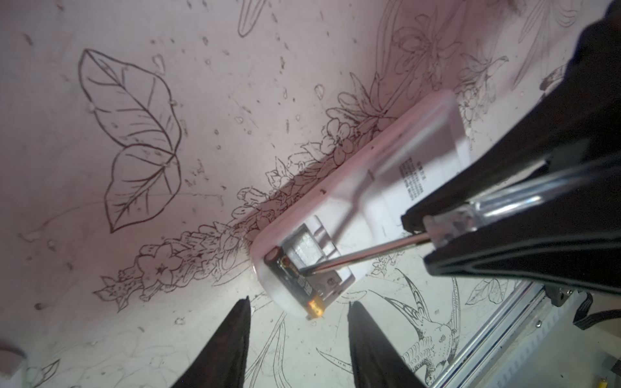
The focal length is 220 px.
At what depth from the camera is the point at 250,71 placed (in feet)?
0.32

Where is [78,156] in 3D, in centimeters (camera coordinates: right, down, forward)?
(-8.5, -1.2, 8.5)

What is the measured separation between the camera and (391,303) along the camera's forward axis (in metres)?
0.17

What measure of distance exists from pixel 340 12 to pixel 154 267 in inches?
5.75

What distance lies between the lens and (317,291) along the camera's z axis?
11.5 centimetres

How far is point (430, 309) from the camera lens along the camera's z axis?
0.19 m

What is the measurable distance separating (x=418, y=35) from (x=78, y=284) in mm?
206

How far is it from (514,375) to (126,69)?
485mm

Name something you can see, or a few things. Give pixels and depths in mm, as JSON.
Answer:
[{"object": "white remote control", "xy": [386, 188], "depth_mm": 121}]

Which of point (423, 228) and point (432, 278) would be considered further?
point (432, 278)

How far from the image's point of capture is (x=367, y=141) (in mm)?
129

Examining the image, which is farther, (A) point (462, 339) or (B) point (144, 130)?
(A) point (462, 339)

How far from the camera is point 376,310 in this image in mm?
167

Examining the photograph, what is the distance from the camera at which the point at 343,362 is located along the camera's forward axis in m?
0.17

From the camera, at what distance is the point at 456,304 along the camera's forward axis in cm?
20.5

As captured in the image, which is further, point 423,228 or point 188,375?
point 423,228

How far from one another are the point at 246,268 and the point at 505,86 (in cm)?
21.6

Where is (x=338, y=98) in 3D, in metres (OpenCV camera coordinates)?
(0.022, -0.045, 0.116)
